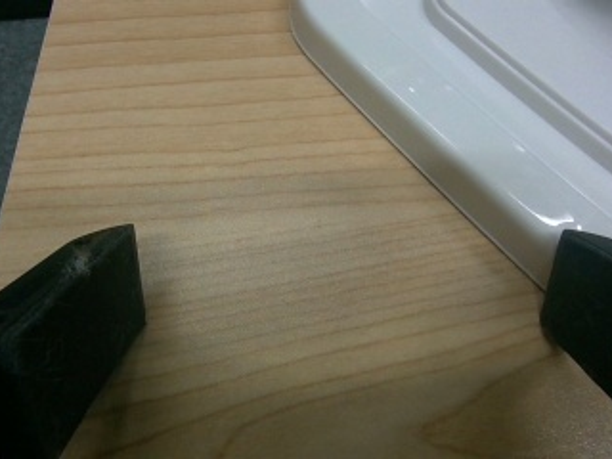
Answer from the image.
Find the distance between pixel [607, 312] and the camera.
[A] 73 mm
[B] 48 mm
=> [A] 73 mm
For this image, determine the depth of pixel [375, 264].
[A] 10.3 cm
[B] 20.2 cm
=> [A] 10.3 cm
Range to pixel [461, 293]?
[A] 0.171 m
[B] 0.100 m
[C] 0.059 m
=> [B] 0.100 m
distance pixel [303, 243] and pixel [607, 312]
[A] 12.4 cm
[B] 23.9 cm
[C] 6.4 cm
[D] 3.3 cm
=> [C] 6.4 cm
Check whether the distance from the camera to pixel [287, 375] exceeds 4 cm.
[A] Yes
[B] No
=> [A] Yes
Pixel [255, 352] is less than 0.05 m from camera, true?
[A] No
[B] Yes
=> [A] No
